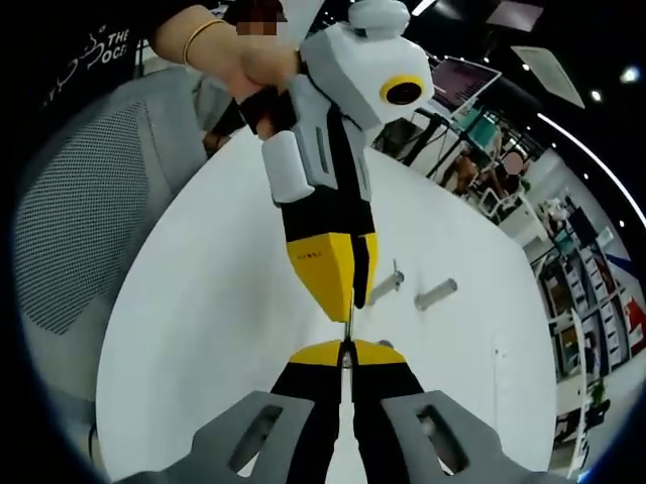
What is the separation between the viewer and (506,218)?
8.517 ft

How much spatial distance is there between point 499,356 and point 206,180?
1.960 ft

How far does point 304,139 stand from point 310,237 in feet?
0.15

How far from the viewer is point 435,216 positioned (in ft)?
1.48

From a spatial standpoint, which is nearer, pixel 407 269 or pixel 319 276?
pixel 319 276

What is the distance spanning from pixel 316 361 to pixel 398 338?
0.19m

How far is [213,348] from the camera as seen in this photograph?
155 mm

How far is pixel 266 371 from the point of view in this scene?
0.17m

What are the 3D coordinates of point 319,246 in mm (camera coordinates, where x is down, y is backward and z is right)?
(0, -97, -8)

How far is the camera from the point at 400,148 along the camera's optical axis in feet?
6.77

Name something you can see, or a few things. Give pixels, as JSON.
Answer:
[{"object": "thin cotter pin", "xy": [348, 326]}]

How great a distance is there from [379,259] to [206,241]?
227mm

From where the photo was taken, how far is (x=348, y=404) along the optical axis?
17.2 cm

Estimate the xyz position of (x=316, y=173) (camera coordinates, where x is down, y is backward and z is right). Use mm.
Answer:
(-32, -90, -9)

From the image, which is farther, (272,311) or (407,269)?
(407,269)

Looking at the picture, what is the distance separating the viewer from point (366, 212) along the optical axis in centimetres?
14.3

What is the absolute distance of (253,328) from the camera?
183mm

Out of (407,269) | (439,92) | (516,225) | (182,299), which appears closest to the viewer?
(182,299)
